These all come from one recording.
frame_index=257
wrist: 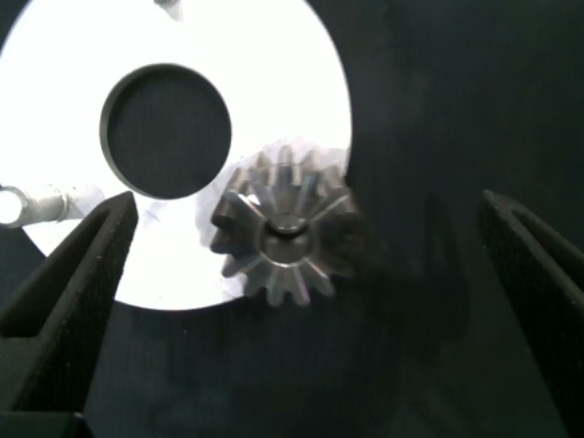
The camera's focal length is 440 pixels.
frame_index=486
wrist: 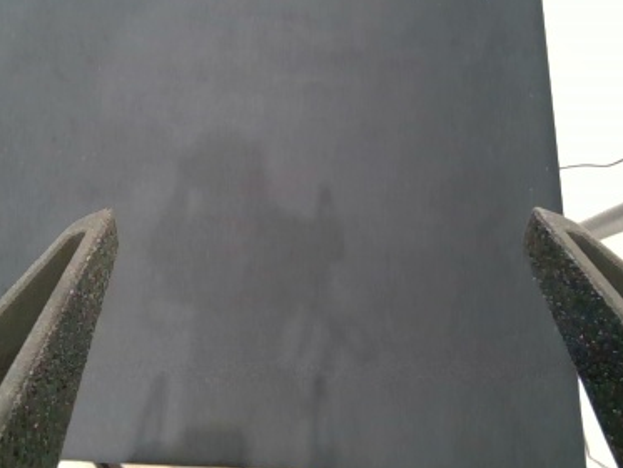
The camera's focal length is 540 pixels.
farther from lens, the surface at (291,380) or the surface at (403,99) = surface at (403,99)
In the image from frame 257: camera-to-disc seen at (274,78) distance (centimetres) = 16.1
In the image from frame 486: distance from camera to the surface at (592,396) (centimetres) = 10.2
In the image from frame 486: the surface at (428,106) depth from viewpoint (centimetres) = 42.9
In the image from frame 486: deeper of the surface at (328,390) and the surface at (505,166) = surface at (505,166)
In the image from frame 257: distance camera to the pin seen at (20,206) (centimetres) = 14.0
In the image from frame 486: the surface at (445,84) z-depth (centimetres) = 43.8
